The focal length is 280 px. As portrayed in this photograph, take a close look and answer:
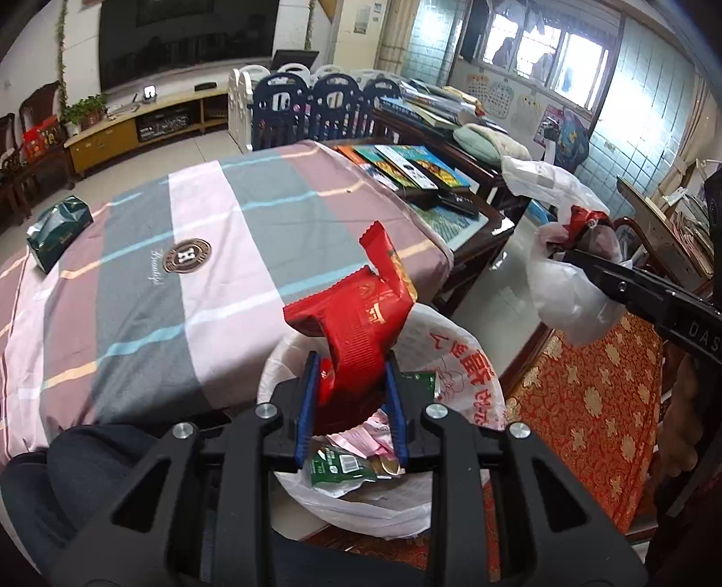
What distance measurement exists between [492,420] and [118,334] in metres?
0.485

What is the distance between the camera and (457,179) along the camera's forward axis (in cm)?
64.6

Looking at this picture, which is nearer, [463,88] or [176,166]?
[176,166]

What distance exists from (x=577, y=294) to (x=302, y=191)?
506 millimetres

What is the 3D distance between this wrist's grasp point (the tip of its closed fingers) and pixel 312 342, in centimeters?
19.9

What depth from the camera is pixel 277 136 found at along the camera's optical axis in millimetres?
1511

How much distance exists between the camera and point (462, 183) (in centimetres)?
63.6

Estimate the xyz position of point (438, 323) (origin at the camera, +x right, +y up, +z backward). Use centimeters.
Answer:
(11.7, -4.3, -34.9)

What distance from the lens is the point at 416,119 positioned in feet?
2.390

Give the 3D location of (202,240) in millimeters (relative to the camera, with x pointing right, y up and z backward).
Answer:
(-237, 80, -397)

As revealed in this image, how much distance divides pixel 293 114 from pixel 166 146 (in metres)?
1.215

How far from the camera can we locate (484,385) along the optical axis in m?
0.306

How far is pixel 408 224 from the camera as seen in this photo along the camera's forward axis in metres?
0.491

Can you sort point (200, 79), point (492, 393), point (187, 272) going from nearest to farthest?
point (492, 393), point (187, 272), point (200, 79)

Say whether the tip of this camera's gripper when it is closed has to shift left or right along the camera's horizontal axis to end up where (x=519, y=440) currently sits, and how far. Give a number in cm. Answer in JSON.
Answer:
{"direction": "right", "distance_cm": 4.6}

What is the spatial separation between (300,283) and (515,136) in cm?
370.1

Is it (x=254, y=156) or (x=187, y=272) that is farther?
(x=254, y=156)

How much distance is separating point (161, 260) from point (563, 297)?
47.5 centimetres

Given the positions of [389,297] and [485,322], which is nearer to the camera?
[389,297]

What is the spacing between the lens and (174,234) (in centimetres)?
39.8

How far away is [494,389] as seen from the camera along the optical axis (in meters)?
0.292

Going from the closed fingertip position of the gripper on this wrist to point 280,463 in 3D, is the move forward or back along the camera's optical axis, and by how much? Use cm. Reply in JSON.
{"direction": "back", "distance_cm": 6.7}

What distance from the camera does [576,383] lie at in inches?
16.65

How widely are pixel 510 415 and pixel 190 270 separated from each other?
55.4 centimetres

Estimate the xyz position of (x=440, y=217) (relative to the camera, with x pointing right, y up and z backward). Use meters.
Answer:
(0.192, 0.153, -0.550)

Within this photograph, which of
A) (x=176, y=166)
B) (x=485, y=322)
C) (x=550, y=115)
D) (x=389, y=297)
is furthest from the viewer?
(x=550, y=115)

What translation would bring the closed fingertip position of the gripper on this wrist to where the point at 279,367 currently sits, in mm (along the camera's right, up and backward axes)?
(-74, -46, -147)
